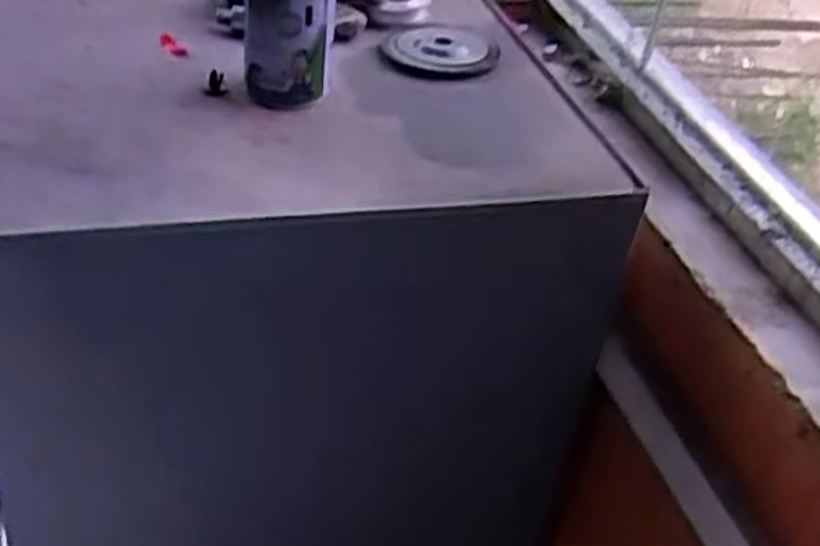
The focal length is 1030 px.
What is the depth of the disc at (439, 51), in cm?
83.1
